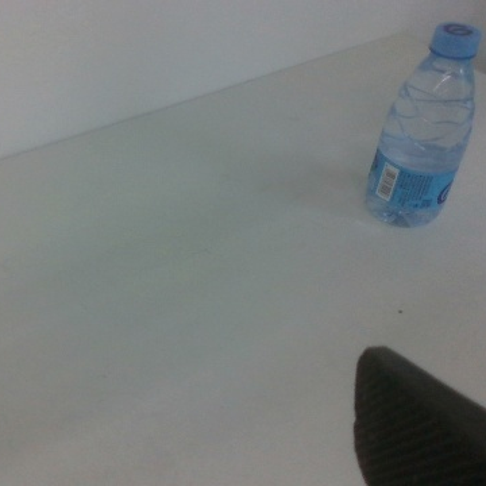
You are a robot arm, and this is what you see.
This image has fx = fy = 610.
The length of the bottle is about 16.5 cm.
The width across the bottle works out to 6.4 cm.
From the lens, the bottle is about 46.5 cm away.
